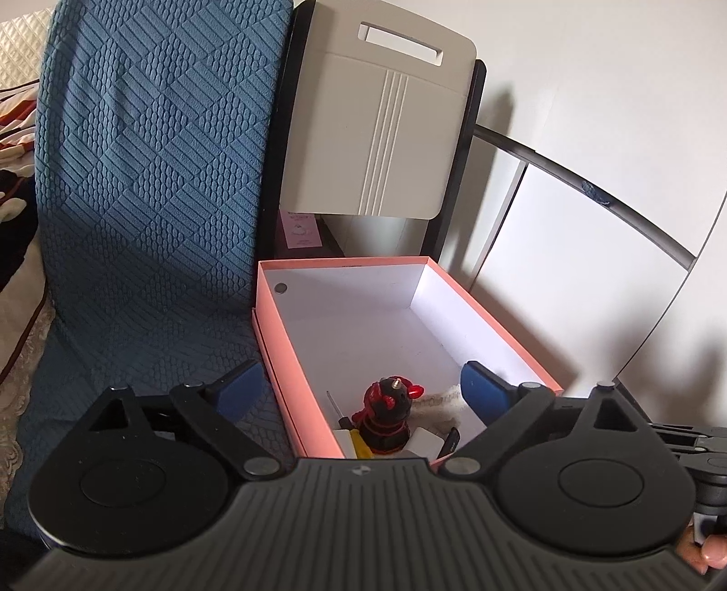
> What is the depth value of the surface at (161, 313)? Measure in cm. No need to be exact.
approx. 47 cm
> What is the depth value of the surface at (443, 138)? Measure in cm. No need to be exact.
approx. 53 cm
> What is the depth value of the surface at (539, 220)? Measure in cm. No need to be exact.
approx. 56 cm
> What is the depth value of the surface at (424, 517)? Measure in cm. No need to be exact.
approx. 5 cm
